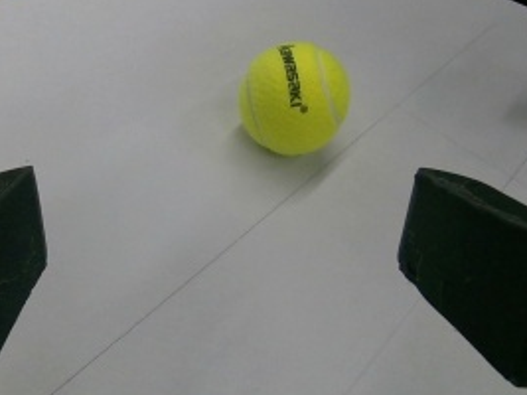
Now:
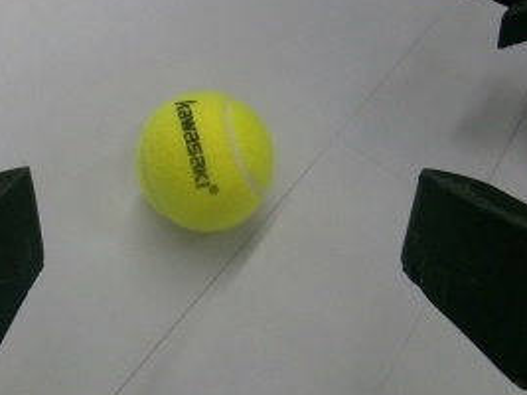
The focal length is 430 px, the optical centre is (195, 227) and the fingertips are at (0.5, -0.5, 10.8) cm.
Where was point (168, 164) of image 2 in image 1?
[270, 88]
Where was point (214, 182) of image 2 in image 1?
[305, 103]
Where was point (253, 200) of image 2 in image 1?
[332, 126]
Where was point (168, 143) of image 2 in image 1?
[272, 72]
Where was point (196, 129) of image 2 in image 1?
[294, 62]
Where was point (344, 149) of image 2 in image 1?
[404, 115]
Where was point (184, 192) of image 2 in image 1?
[280, 110]
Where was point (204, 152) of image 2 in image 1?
[300, 79]
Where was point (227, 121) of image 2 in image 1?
[319, 59]
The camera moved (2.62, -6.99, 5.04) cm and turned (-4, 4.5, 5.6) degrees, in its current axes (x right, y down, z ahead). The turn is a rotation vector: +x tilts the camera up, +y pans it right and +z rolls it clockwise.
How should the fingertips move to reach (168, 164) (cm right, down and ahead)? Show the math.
Same point in image 1: (270, 88)
Lens distortion: small
Corrected for the turn = (270, 88) rotated by (4, -4.5, -5.6) degrees = (222, 50)
Shift in y = 50 − 164 = -114 px
Pixels from centre = 50 − 227 = -177 px
Depth = (focal length × move down − pixels from centre × move ahead) / shift = (430 × (-6.99) − (-177) × 5.04) / (-114) = (-3005.7 − (-892.08)) / (-114) = -2113.62 / (-114) = 18.5 cm
Right of the camera = (x − centre x) × depth / focal length = (168 − 195) × 18.5 / 430 = -1.2 cm
Down from the camera = (y − centre y) × depth / focal length = (164 − 227) × 18.5 / 430 = -2.7 cm
Offset = (right, down, depth) − fingertips = (-1.2, -2.7, 18.5) − (0.5, -0.5, 10.8) = (-1.7, -2.2, 7.7) cm
Is that point where the fingertips would close? no
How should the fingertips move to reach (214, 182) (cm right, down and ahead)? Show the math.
Same point in image 1: (305, 103)
Lens distortion: small
Corrected for the turn = (305, 103) rotated by (4, -4.5, -5.6) degrees = (258, 63)
Shift in y = 63 − 182 = -119 px
Pixels from centre = 63 − 227 = -164 px
Depth = (focal length × move down − pixels from centre × move ahead) / shift = (430 × (-6.99) − (-164) × 5.04) / (-119) = (-3005.7 − (-826.56)) / (-119) = -2179.14 / (-119) = 18.3 cm
Right of the camera = (x − centre x) × depth / focal length = (214 − 195) × 18.3 / 430 = 0.8 cm
Down from the camera = (y − centre y) × depth / focal length = (182 − 227) × 18.3 / 430 = -1.9 cm
Offset = (right, down, depth) − fingertips = (0.8, -1.9, 18.3) − (0.5, -0.5, 10.8) = (0.3, -1.4, 7.5) cm
Is that point where the fingertips would close? no
